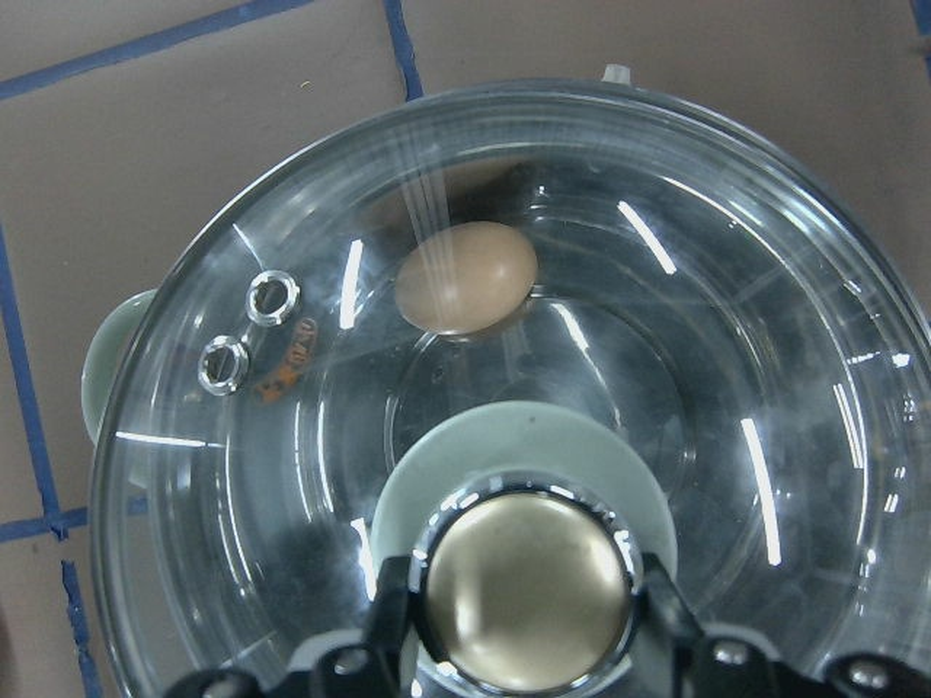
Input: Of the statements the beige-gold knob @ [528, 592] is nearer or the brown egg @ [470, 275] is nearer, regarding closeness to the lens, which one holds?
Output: the beige-gold knob is nearer
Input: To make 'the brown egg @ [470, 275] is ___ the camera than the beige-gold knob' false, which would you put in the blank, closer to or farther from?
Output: closer to
